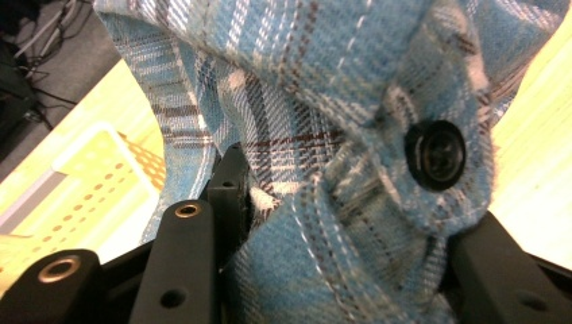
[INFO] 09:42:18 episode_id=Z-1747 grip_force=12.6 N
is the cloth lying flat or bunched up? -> It's bunched up between the gripper's fingers.
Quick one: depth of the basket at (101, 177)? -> 294 mm
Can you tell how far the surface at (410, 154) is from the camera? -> 57 mm
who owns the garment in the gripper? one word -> Unknown, the photo can't show who owns it.
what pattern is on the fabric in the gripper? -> plaid, blue with dark and white lines
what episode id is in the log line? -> The episode id is Z-1747.
